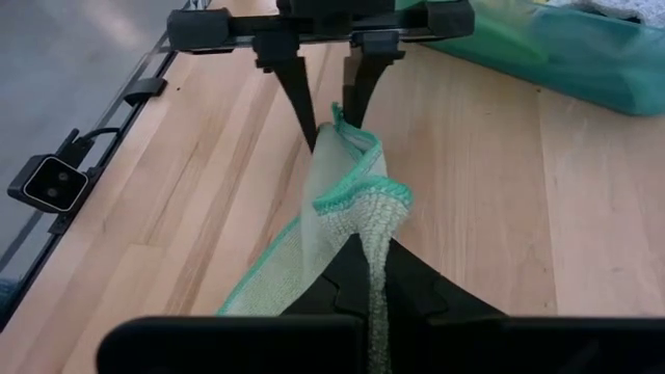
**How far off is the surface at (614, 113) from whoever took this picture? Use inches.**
Roughly 9in.

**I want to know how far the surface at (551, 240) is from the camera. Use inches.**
Depth: 8in.

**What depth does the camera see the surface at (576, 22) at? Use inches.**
Roughly 8in from the viewpoint.

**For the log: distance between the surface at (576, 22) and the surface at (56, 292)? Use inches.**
Around 18in.

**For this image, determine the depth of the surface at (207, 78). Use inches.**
It's roughly 16in from the lens.

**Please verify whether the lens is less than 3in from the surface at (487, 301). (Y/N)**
N.

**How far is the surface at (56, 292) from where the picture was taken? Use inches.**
It's roughly 12in from the lens.

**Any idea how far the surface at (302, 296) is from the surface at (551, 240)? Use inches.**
Just about 8in.

